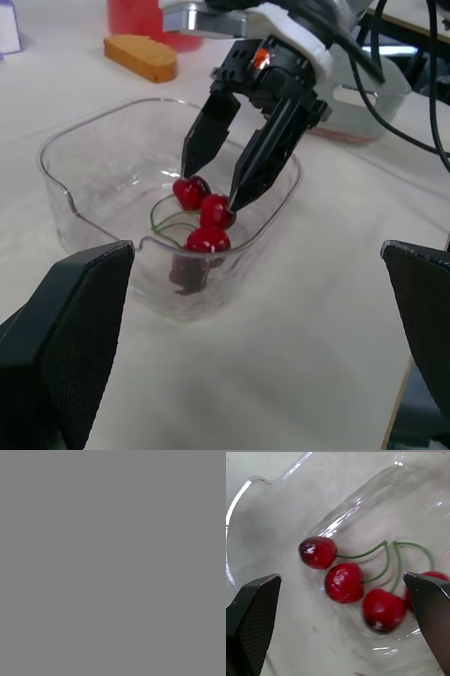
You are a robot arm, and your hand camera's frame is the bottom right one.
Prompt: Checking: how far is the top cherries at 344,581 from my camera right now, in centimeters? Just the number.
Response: 14.0

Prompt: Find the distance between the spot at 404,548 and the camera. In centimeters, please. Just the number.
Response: 14.4

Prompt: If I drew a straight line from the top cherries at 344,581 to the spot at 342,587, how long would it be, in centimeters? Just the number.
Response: 0.4

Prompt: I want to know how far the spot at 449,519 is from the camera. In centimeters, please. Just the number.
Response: 13.2

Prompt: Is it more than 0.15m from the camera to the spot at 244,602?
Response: No

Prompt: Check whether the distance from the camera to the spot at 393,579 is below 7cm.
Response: No

